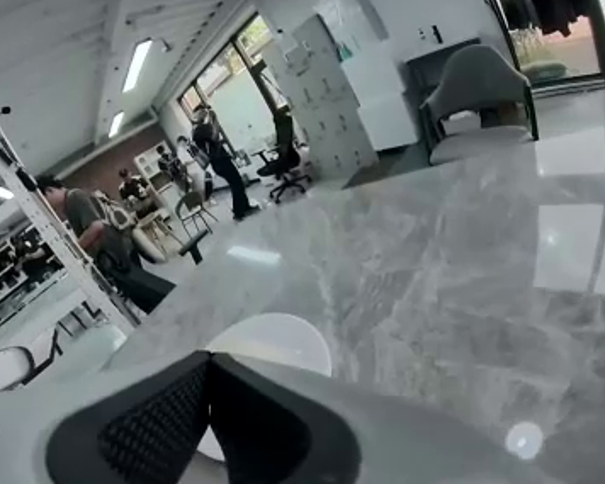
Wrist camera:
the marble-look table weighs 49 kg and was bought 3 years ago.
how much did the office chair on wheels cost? can't tell from a photo
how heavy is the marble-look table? it weighs 49 kg.
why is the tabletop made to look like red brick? it isn't, the tabletop has a shiny grey marble look.
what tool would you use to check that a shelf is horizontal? a spirit level
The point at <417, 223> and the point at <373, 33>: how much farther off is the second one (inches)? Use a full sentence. From the camera, the point at <373, 33> is more distant than the point at <417, 223> by 72.6 in.
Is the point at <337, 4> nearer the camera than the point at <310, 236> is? no
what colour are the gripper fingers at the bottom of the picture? the gripper fingers are black.
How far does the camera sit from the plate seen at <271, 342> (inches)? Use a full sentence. Seen from the camera, the plate seen at <271, 342> lies at a depth of 10.1 in.
